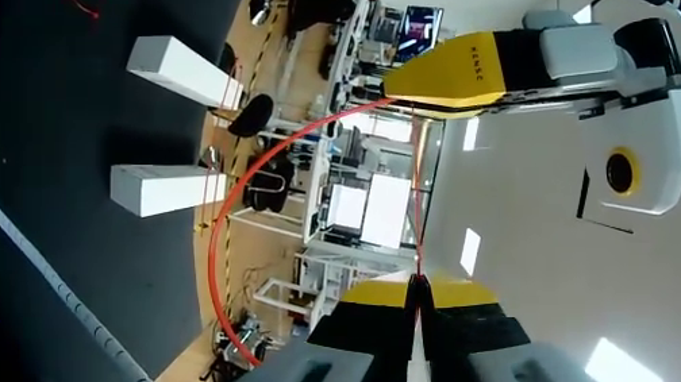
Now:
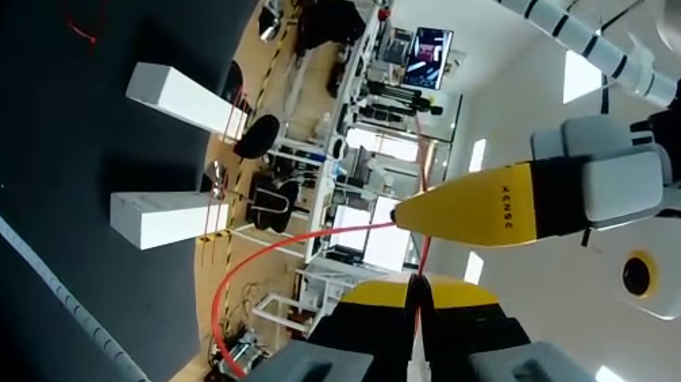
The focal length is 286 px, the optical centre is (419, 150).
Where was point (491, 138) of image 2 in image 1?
[484, 115]
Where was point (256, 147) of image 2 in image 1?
[251, 126]
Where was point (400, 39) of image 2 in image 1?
[390, 18]
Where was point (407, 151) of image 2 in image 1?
[401, 132]
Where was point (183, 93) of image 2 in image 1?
[183, 62]
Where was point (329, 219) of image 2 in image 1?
[325, 199]
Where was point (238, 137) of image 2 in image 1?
[233, 113]
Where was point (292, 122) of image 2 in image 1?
[285, 104]
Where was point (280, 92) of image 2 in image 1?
[272, 75]
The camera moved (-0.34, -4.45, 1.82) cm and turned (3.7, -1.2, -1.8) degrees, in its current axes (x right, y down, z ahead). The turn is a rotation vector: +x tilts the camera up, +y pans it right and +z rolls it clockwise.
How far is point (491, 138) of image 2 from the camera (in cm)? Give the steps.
Match in image 1: (484, 115)
Lens distortion: small
Without the rotation = (484, 115) rotated by (-3.7, 1.2, 1.8) degrees = (491, 136)
Shift in y = 136 - 138 = -2 px, too small to triangulate
Depth by eye ~ 459.8 cm
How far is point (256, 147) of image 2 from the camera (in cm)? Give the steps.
Match in image 1: (251, 126)
Lens distortion: too large to triangulate
Depth by eye ~ 109.8 cm
